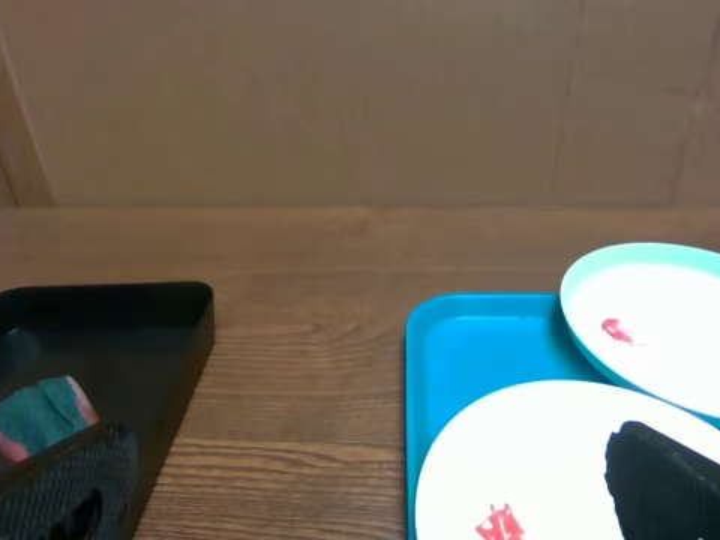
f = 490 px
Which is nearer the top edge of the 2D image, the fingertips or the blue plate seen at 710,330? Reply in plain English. The blue plate seen at 710,330 is closer to the top edge than the fingertips.
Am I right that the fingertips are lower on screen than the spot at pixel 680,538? No.
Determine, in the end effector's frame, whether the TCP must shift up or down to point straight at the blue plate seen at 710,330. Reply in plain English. For pointing at the blue plate seen at 710,330, the required vertical shift in the tool frame is down.
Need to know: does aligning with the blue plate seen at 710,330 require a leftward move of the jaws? no
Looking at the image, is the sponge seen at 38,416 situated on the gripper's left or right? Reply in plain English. Measured against the claw, the sponge seen at 38,416 lies left.
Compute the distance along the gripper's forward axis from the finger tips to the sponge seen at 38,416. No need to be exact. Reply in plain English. Counting only the direction the gripper points, the sponge seen at 38,416 is ahead of the jaw tips by 6 in.
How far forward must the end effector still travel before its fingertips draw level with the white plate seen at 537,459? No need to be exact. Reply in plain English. To be level with the white plate seen at 537,459, the gripper must still advance 5 in.
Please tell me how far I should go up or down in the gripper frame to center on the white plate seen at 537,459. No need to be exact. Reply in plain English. For the arm to point straight at the white plate seen at 537,459, its up/down shift in the gripper's frame is 6 in down.
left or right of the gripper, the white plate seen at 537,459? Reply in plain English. Horizontally, the white plate seen at 537,459 is offset from the gripper to the right.
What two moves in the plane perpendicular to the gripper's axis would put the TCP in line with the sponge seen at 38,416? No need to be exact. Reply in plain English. The sideways and vertical offset from the gripper's axis to the sponge seen at 38,416 is 8 in left and 5 in down.
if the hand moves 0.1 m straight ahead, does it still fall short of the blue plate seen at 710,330 yes
